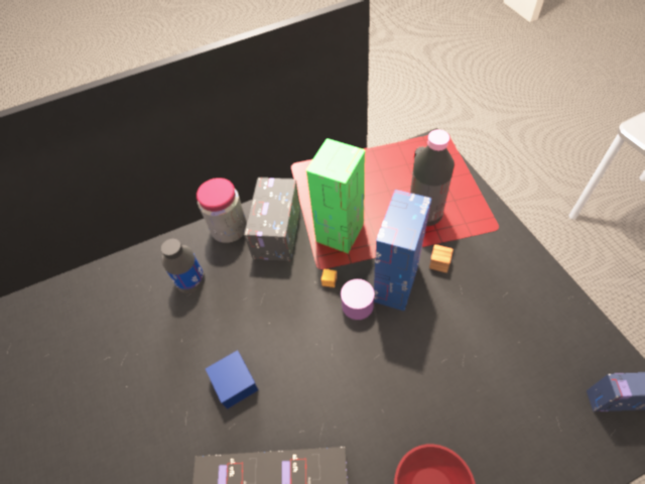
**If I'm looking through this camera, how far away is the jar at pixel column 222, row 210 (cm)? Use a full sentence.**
The distance between the lens and the jar at pixel column 222, row 210 is 78.1 centimetres.

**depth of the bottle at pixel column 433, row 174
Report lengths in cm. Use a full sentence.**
The distance from the camera to the bottle at pixel column 433, row 174 comes out to 74.0 centimetres.

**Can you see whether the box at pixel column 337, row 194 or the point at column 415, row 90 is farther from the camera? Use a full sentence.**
When the box at pixel column 337, row 194 and the point at column 415, row 90 are compared by camera distance, the farther is the point at column 415, row 90.

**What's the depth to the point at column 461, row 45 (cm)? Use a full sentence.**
Judging by eye, the point at column 461, row 45 is 254.0 centimetres from the camera.

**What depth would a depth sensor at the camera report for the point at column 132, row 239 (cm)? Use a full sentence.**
Judging by eye, the point at column 132, row 239 is 131.1 centimetres from the camera.

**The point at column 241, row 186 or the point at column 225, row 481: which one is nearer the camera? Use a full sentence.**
Out of the point at column 241, row 186 and the point at column 225, row 481, closest to the camera is the point at column 225, row 481.

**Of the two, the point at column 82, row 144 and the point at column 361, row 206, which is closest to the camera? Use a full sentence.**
The nearer to the camera, of the point at column 82, row 144 and the point at column 361, row 206, is the point at column 361, row 206.

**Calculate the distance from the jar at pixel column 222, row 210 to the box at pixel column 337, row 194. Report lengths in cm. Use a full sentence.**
The direct distance between the jar at pixel column 222, row 210 and the box at pixel column 337, row 194 works out to 20.3 centimetres.

